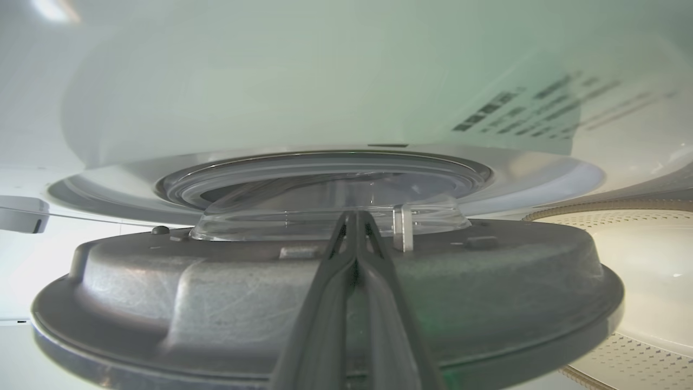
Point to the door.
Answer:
(325, 94)

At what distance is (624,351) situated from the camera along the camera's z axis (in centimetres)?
34.2

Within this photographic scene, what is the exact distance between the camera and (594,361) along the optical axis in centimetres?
36.7

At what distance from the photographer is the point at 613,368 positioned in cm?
34.9

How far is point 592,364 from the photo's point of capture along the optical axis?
1.204ft
